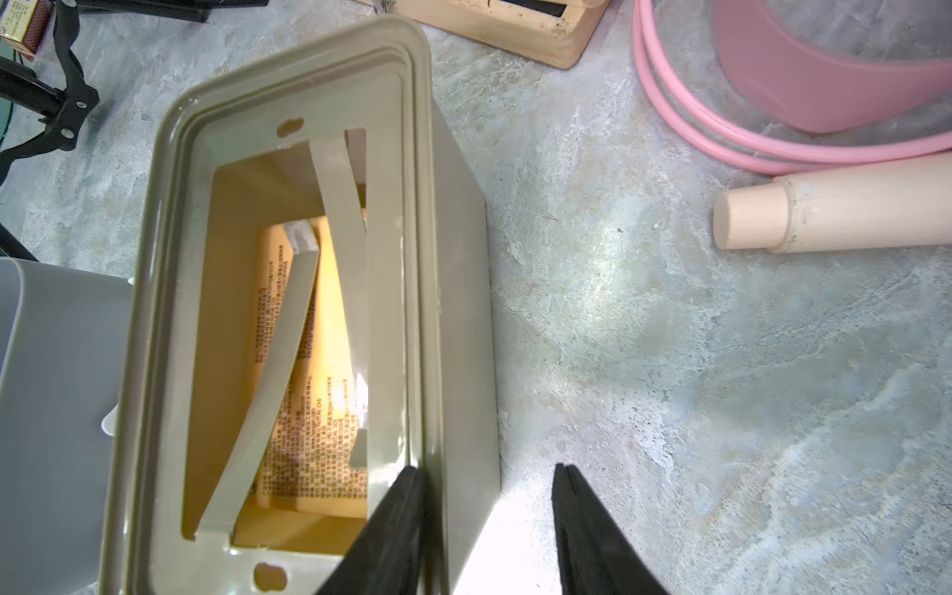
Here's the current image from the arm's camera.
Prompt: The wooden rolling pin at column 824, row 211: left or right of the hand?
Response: Right.

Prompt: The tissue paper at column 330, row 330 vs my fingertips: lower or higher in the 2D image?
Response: The tissue paper at column 330, row 330 is higher in the 2D image.

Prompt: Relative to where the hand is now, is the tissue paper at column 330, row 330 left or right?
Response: left

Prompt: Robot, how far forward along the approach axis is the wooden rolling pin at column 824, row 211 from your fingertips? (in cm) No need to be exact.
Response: Around 7 centimeters forward.

